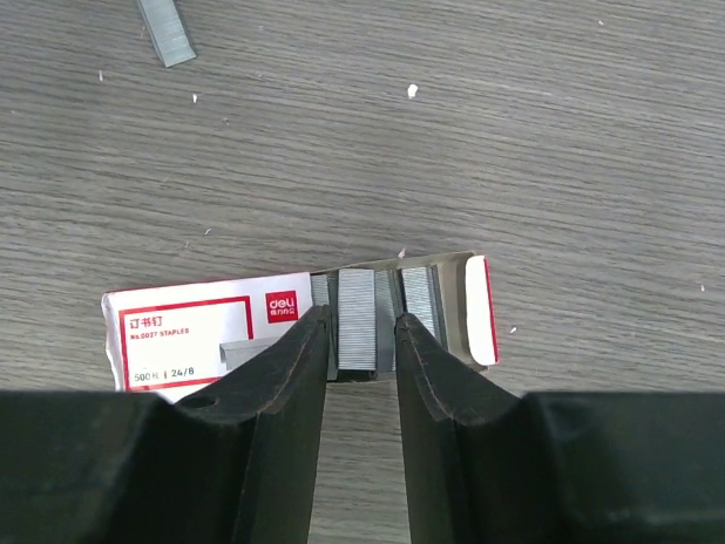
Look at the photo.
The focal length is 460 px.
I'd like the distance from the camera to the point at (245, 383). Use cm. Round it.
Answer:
9
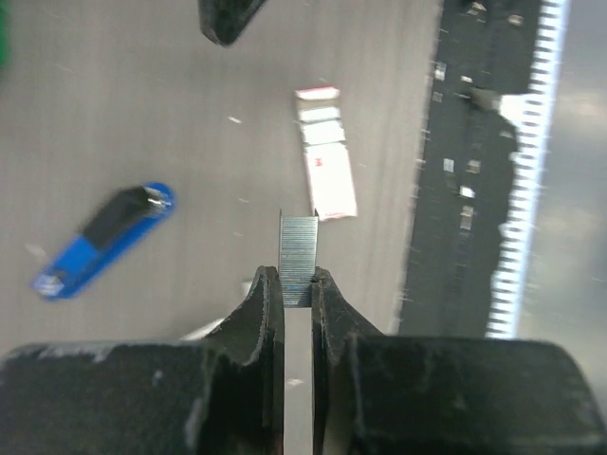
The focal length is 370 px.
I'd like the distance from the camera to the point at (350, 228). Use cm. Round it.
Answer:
38
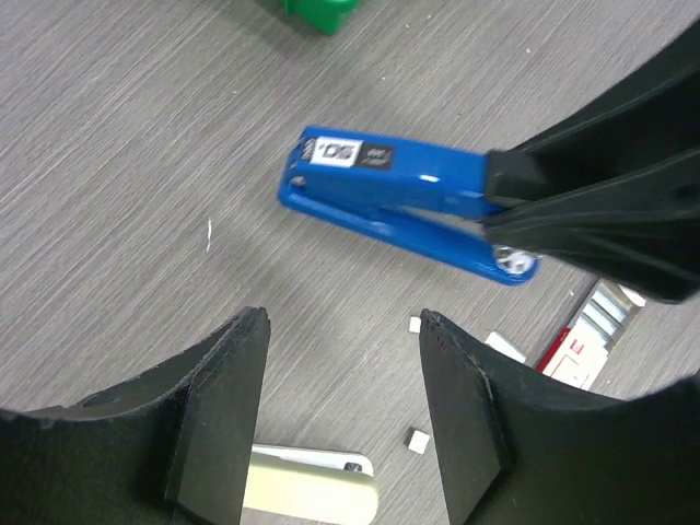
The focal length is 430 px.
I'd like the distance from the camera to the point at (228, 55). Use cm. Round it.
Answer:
33
